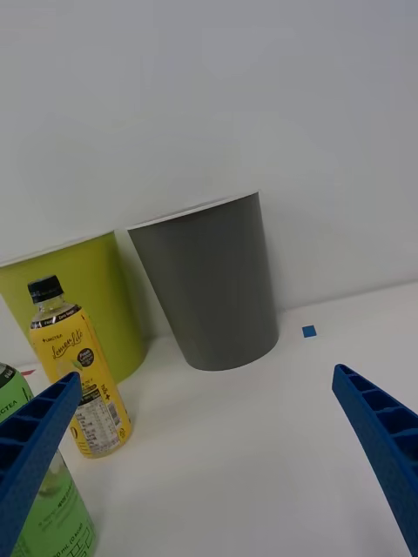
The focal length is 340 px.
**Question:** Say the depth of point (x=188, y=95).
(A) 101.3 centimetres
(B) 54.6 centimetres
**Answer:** B

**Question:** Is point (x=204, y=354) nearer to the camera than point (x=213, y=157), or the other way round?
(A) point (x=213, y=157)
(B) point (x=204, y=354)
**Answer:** B

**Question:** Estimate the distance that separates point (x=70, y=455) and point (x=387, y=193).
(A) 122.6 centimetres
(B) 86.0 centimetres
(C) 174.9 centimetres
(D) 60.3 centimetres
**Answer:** D

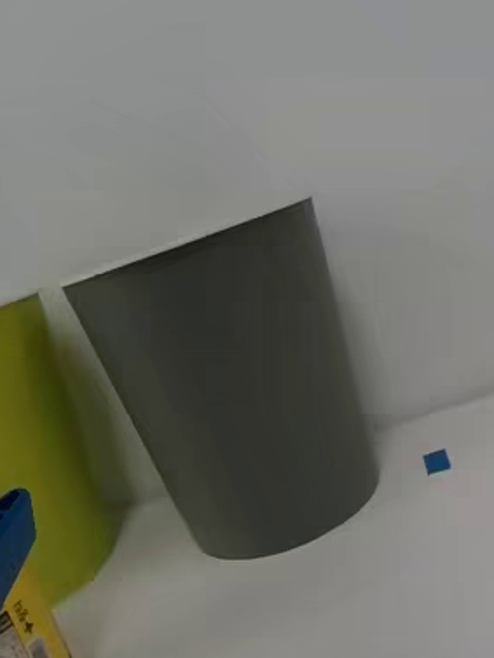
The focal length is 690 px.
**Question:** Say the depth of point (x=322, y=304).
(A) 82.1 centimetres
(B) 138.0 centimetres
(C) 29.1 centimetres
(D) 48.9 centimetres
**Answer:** D

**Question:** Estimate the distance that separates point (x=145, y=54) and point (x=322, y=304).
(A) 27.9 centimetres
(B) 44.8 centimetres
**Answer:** A

